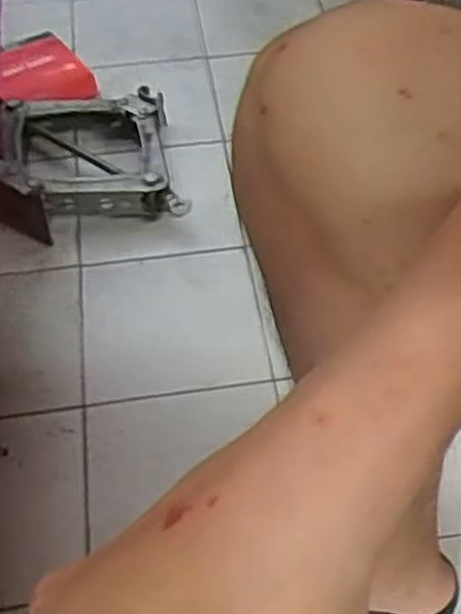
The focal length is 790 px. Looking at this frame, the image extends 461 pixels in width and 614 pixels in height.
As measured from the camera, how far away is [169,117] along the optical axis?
1052 millimetres

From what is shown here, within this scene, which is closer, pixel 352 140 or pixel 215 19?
pixel 352 140

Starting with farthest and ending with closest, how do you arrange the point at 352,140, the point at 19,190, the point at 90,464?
the point at 19,190 → the point at 90,464 → the point at 352,140

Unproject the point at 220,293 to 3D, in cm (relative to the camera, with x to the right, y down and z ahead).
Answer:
(-1.1, -1.5, 88.8)

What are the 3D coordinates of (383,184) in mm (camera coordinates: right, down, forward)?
(58, -47, 299)

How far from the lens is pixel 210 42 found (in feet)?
3.84

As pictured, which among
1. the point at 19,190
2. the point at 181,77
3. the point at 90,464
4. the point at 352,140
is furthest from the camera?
the point at 181,77

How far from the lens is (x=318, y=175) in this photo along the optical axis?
314mm

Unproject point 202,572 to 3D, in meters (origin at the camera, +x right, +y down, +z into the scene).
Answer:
(-0.006, 0.061, 0.178)

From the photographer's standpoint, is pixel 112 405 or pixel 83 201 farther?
pixel 83 201

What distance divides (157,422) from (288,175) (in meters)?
0.50

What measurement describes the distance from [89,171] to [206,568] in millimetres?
846

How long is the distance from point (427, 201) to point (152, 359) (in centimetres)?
56.7

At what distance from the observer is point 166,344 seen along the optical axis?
2.784 feet

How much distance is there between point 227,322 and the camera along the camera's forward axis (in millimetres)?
865

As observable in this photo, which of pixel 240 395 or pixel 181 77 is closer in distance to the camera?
pixel 240 395

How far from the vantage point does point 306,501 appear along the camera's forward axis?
0.581 feet

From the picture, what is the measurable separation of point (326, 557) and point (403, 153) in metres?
0.17

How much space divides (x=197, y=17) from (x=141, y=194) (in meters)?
0.42

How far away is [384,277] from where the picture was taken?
0.33 metres

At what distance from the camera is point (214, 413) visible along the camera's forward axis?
0.80 meters

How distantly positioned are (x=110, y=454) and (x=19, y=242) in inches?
11.99

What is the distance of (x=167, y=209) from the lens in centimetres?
94.0
